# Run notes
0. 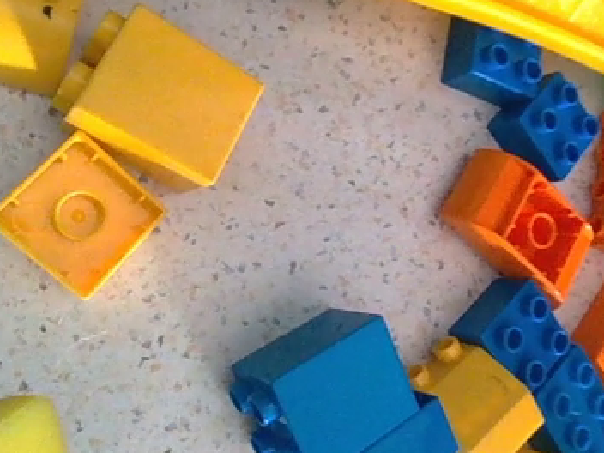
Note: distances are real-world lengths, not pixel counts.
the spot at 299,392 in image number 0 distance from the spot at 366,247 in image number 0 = 64 millimetres
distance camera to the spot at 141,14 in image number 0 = 169 millimetres
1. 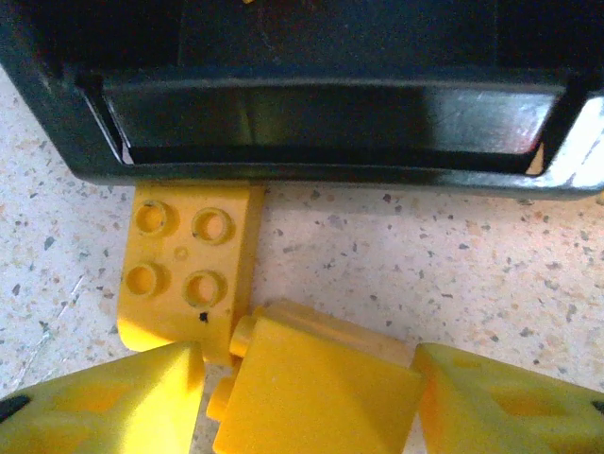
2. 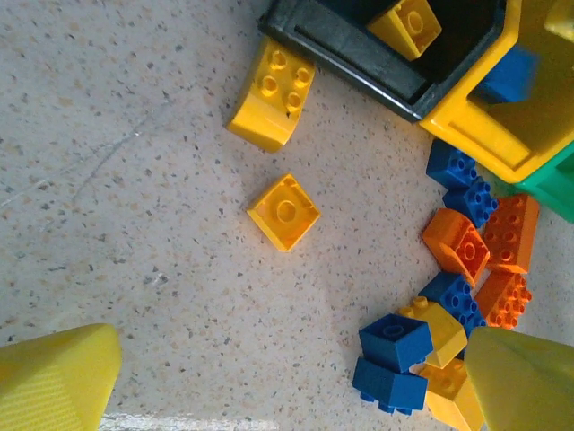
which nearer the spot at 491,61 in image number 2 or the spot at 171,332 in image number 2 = the spot at 171,332 in image number 2
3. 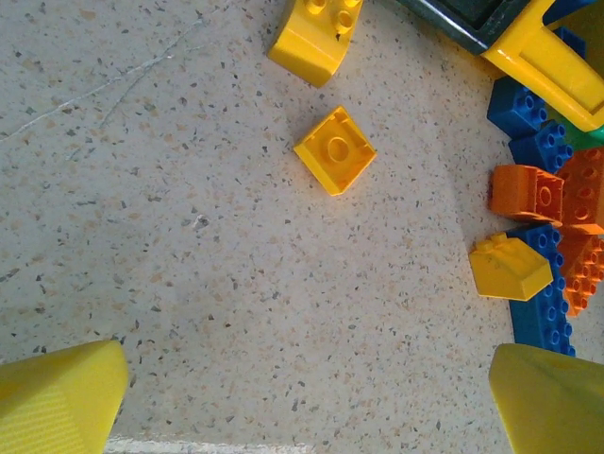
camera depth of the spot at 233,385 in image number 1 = 86 millimetres
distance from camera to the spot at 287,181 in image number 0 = 219 millimetres
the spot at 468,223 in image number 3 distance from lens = 238 millimetres
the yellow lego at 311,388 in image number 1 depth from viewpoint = 77 millimetres
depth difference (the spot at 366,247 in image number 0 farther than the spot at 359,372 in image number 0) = 39 millimetres
